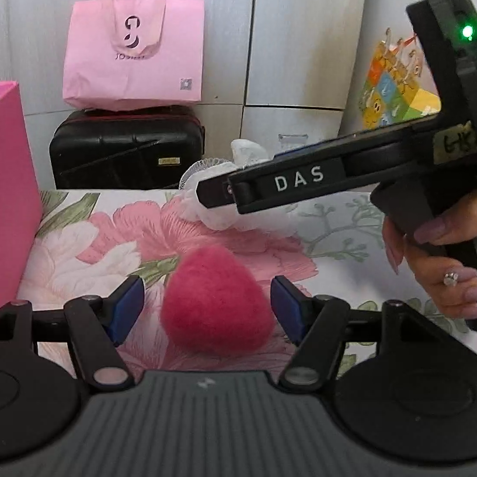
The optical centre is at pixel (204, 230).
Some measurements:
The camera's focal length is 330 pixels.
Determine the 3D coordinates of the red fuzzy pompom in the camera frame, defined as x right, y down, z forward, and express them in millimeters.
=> (6, 49, 147)
